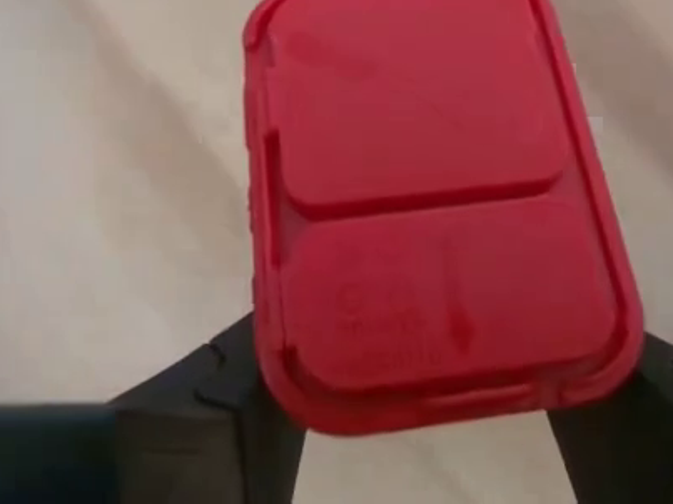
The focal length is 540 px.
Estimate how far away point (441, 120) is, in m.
0.07
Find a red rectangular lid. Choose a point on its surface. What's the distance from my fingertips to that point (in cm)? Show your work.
Where the fingertips would meet: at (437, 298), depth ≈ 10.9 cm
Red rectangular lid: at (430, 169), depth ≈ 7.1 cm
Ahead = object depth - fingertip depth = 7.1 - 10.9 = -3.8 cm
Right of the fingertips ≈ -0.5 cm
Down from the fingertips ≈ -2.3 cm
Straight-line distance = sqrt(ahead^2 + right^2 + down^2) = sqrt((-3.8)^2 + (-0.5)^2 + (-2.3)^2) = 4.5 cm
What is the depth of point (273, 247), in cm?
6.9
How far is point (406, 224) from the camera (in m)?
0.07
